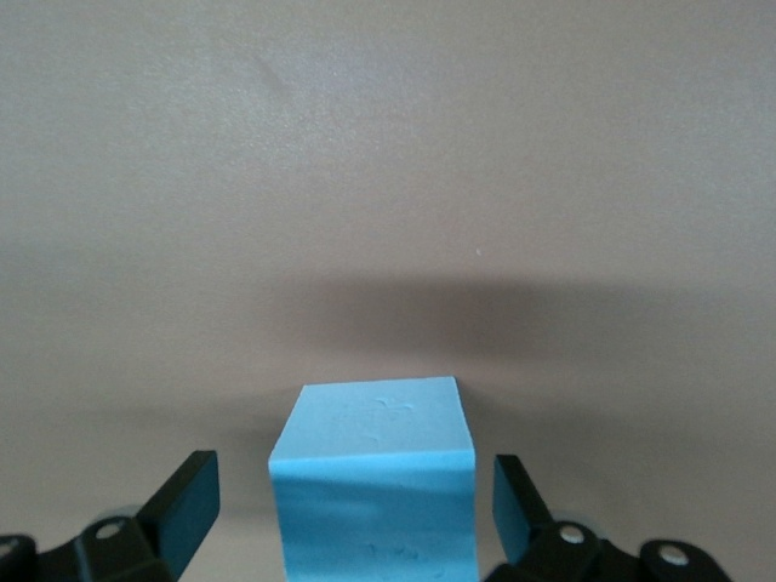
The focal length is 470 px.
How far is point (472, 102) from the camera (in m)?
0.17
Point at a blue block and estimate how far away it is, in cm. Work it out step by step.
Pixel: (372, 457)
Edges: (272, 483), (474, 479)
Span in the image = √((474 − 272)² + (483 − 479)²) = 202 px
Physical span ≈ 5.6 cm
Distance = focal length × physical span / span in the image = 470 × 5.6 / 202 = 13.0 cm
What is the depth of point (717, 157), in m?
0.18
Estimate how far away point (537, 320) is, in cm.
18.7
